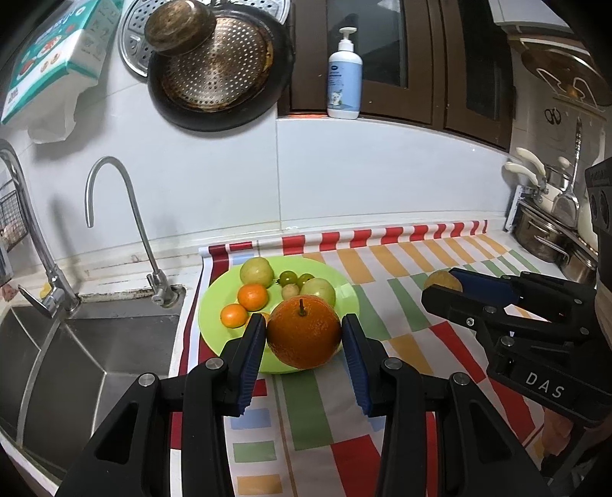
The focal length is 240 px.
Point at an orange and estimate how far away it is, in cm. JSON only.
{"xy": [303, 332], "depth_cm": 10.8}
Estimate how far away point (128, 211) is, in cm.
34.3
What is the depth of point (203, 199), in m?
0.372
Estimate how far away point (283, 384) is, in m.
0.227
